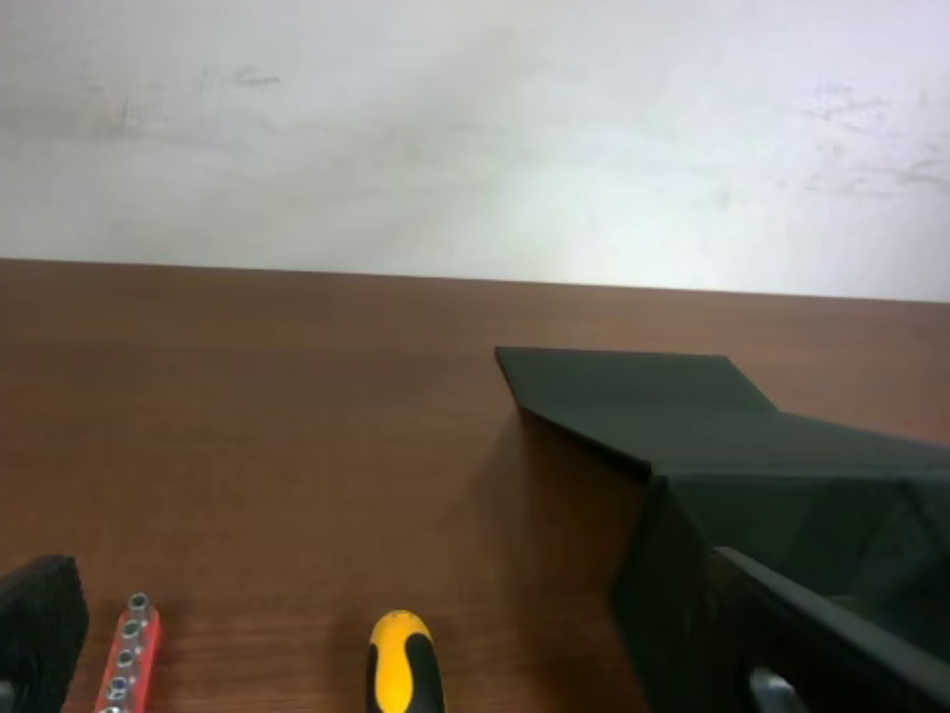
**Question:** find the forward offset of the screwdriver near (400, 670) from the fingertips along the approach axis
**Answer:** 9 centimetres

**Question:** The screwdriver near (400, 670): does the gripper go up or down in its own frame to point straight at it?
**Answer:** Down

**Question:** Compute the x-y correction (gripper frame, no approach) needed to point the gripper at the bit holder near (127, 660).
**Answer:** Left 10 centimetres and down 14 centimetres

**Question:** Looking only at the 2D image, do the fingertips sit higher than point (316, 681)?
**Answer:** Yes

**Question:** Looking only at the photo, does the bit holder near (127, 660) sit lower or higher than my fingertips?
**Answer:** Lower

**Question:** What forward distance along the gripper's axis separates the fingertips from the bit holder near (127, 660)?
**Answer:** 10 centimetres

